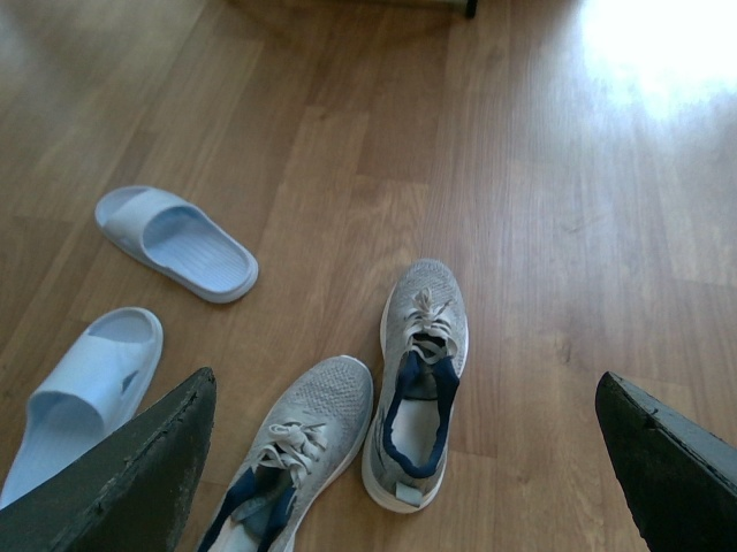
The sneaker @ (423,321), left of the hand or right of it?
right
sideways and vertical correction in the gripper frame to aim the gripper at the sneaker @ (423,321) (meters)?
right: 0.046m; down: 0.198m
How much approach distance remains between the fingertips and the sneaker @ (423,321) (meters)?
0.306m
